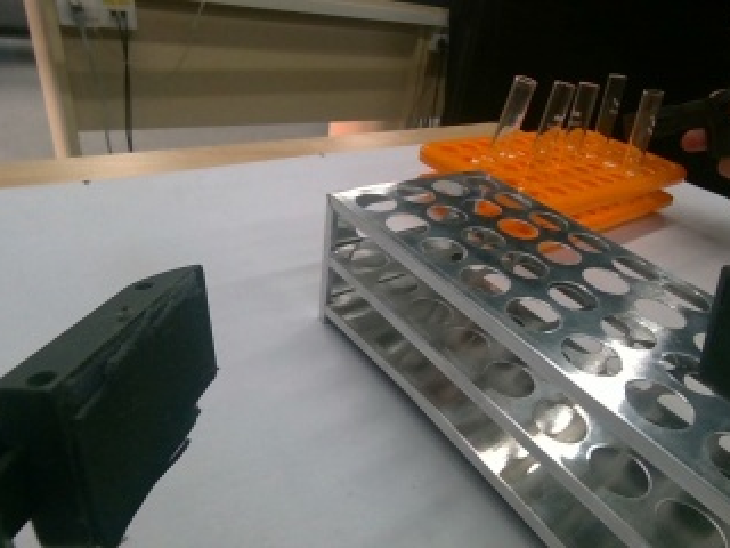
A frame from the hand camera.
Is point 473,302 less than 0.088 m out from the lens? No.
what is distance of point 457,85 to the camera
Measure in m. It's about 1.567 m away.
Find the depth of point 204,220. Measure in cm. About 34.6 cm from the camera.
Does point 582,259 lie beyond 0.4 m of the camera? No.
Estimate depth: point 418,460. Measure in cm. Its depth is about 19.6 cm.
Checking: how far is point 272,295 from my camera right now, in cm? Roughly 28.0 cm.
